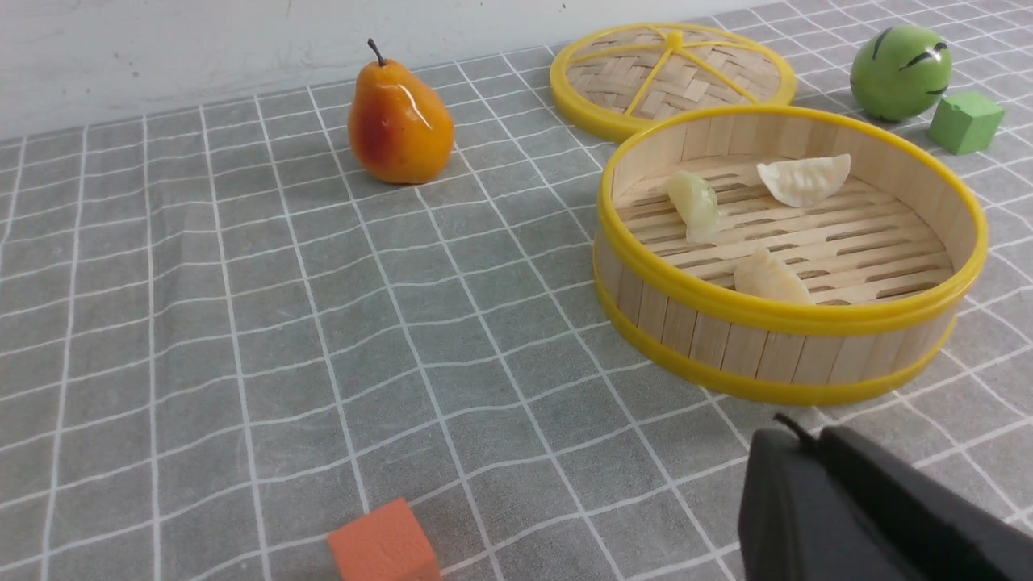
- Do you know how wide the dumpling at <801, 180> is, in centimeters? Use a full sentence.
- From the image, the width of the dumpling at <801, 180> is estimated at 3.1 cm.
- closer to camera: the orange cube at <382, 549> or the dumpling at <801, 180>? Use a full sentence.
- Of the two, the orange cube at <382, 549> and the dumpling at <801, 180>, the one nearest the camera is the orange cube.
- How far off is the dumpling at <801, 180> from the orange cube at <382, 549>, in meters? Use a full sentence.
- The dumpling at <801, 180> lies at a distance from the orange cube at <382, 549> of about 0.351 m.
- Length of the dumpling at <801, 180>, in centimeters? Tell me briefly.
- Physically, the dumpling at <801, 180> is about 5.0 cm in length.
